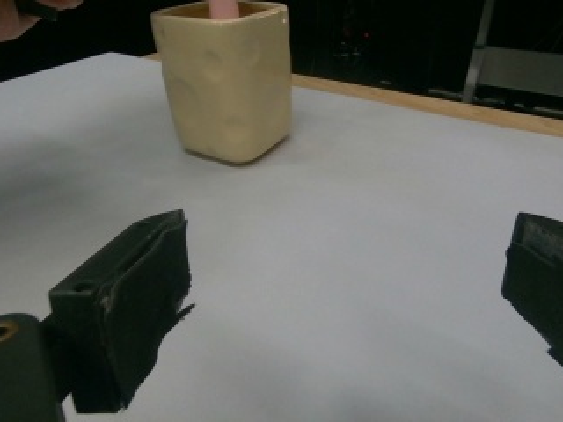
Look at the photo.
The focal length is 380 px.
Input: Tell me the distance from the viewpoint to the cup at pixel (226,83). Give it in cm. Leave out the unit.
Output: 27.0
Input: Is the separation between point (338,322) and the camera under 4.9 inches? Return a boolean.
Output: False
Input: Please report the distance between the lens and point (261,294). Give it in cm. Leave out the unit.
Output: 20.6
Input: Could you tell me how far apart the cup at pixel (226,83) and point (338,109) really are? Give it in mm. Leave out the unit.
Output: 168
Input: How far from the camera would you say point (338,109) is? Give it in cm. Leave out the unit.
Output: 40.4
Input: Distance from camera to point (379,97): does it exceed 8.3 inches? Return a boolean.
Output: True
